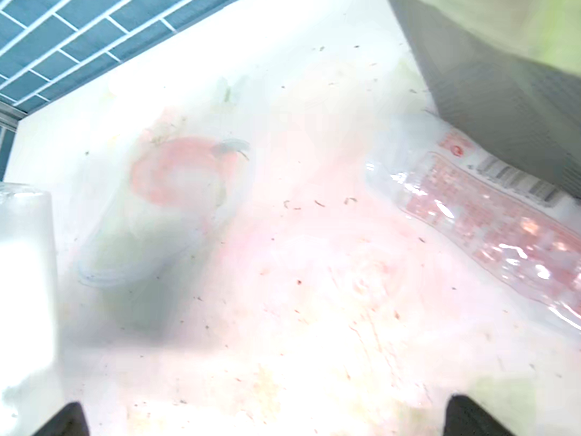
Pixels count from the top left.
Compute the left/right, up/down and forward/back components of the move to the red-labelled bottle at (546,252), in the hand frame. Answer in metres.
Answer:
right by 0.126 m, up by 0.001 m, forward by 0.071 m
